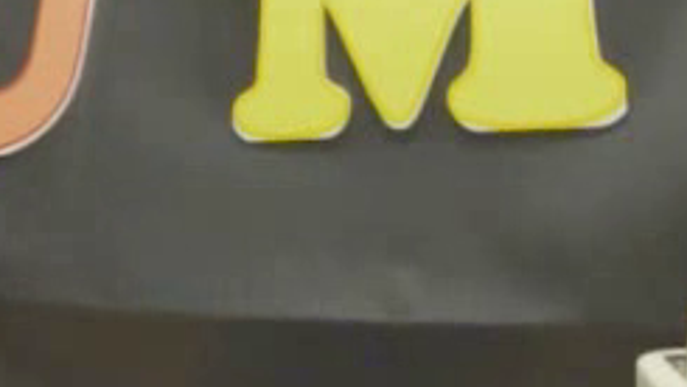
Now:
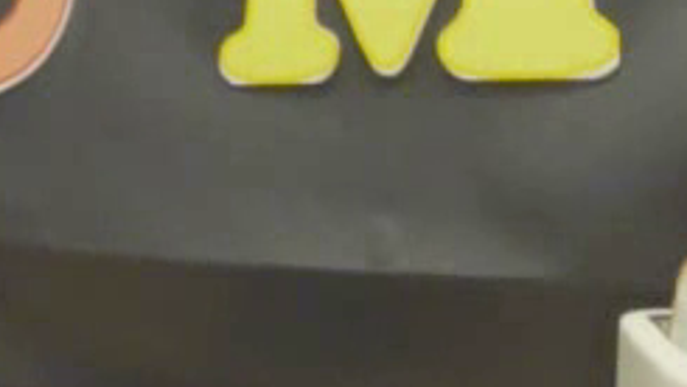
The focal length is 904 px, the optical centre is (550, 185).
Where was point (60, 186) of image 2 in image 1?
[80, 241]
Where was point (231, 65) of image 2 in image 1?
[243, 122]
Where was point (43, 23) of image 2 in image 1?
[55, 82]
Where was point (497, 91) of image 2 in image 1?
[507, 140]
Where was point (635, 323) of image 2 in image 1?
[652, 364]
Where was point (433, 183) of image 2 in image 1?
[447, 233]
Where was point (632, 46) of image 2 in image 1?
[638, 92]
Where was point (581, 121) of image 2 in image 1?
[592, 168]
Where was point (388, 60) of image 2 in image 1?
[398, 113]
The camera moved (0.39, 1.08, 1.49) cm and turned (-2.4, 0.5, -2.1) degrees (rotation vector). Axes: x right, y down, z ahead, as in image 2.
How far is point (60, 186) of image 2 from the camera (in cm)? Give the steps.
Match in image 1: (80, 241)
Lens distortion: too large to triangulate
Depth by eye ≈ 76.1 cm
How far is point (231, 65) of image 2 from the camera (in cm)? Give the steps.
Match in image 1: (243, 122)
Lens distortion: too large to triangulate
Depth by eye ≈ 75.5 cm
